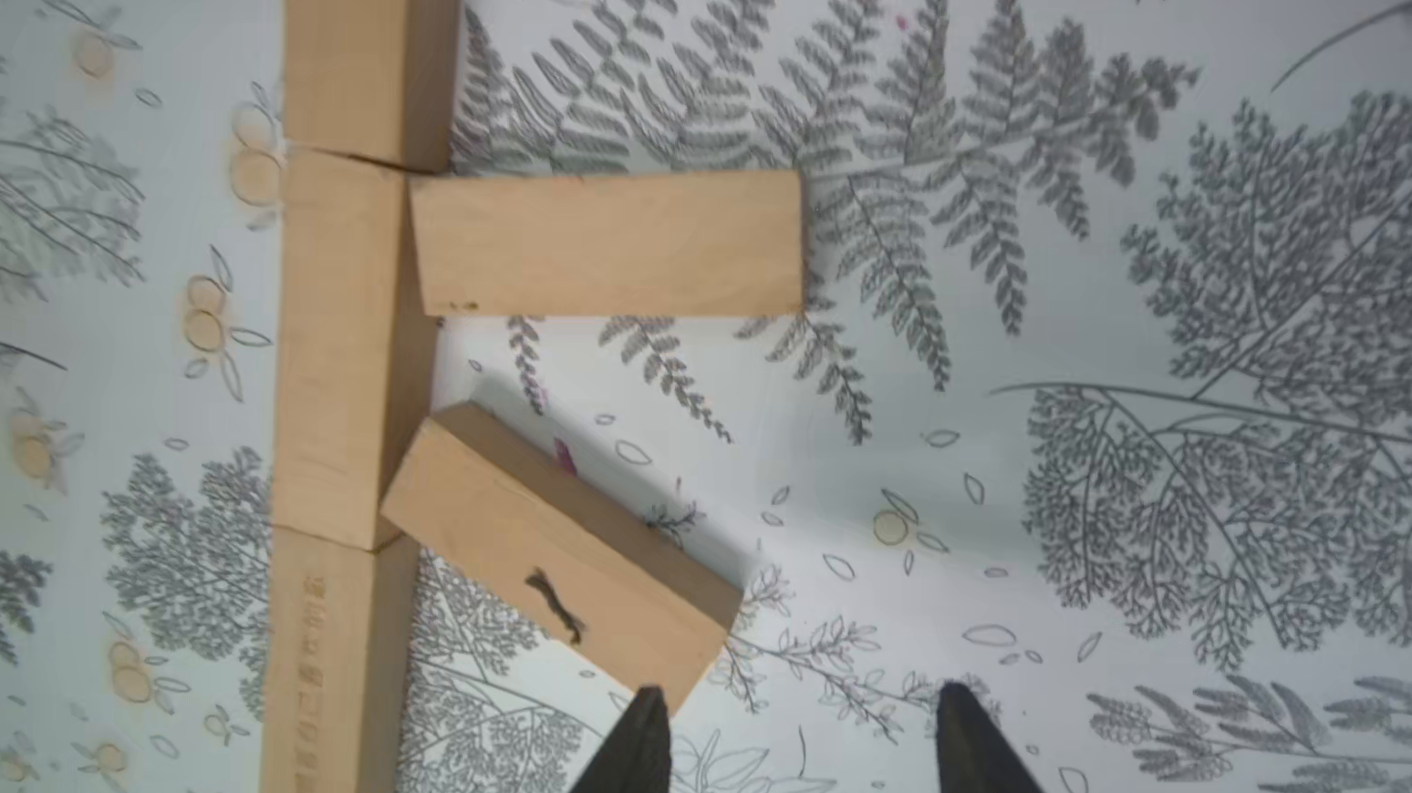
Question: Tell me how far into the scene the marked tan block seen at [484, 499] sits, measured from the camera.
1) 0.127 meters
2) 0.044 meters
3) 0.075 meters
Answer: 1) 0.127 meters

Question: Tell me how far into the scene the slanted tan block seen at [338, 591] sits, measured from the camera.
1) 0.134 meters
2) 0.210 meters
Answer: 1) 0.134 meters

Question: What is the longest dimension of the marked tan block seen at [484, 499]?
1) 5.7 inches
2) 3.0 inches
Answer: 2) 3.0 inches

